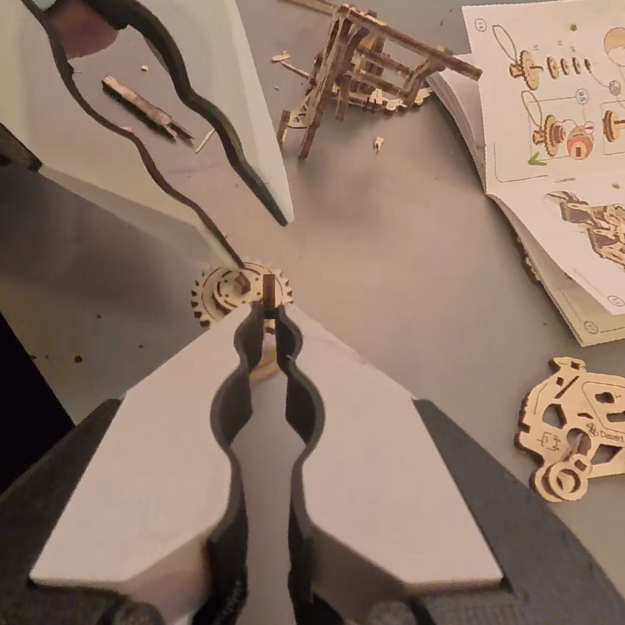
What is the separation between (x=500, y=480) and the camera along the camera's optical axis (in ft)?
0.261

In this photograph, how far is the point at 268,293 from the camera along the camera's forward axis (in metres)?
0.152

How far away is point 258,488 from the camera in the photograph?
166 mm

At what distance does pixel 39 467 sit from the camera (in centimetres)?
7.4

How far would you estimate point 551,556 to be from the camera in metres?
0.068

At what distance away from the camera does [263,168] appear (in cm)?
15.0

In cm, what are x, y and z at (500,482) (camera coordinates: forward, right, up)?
(7.9, 2.9, -2.8)

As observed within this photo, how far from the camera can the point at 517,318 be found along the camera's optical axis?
0.223 meters

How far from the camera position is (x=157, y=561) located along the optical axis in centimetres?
6.1

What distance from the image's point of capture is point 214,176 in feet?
0.758

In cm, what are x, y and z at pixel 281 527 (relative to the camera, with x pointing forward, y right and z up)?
(16.2, -1.2, -7.4)
